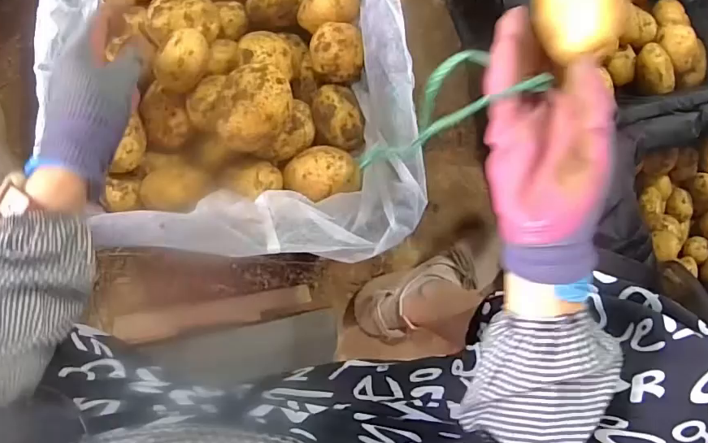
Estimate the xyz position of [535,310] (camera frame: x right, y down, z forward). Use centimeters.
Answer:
(12.2, 5.9, 31.5)

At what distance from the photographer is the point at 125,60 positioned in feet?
1.042

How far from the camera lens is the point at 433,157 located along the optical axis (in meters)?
0.806

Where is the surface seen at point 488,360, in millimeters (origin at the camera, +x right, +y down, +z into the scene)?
(95, 93, 325)

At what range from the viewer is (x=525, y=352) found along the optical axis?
0.311m

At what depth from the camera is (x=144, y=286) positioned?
0.671 metres

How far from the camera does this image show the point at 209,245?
395 millimetres

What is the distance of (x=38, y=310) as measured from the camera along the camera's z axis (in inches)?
10.10

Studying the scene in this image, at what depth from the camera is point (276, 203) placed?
43.4cm

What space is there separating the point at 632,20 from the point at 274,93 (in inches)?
25.10

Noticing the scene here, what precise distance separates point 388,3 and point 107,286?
0.530 meters

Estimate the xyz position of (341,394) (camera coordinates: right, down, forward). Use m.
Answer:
(-0.006, 0.158, 0.445)

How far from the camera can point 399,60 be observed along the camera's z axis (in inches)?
17.68

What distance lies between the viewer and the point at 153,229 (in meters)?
0.380
